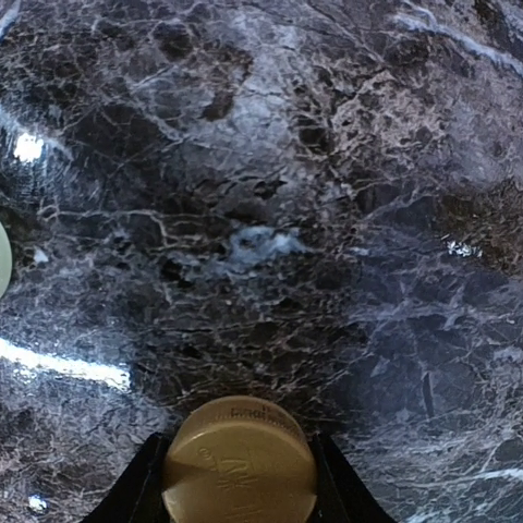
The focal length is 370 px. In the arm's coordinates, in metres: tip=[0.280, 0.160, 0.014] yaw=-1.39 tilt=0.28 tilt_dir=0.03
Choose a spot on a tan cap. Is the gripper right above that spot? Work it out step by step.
Tan cap: at (240, 465)
Going straight down, the gripper lands at: (239, 452)
Error right in the image ≈ 0.000 m
Error up in the image ≈ 0.009 m, ignoring height (the point only appears below the landing spot because of the viewpoint)
Image right, in the arm's axes = (cos(yaw), sin(yaw)) = (cos(-1.39), sin(-1.39)) = (0.180, -0.984)
Image up, in the arm's axes = (-sin(yaw), cos(yaw)) = (0.984, 0.180)
Move = error right * image right + error up * image up = 0.000 * (0.180, -0.984) + 0.009 * (0.984, 0.180) = (0.009, 0.002) m
Goal = tip + move = (0.280, 0.160) + (0.009, 0.002) = (0.289, 0.162) m
Length of the move = sqrt(0.009^2 + 0.002^2) = 0.009 m
Lined up (within 0.02 m)? 0.009 < 0.02, so yes
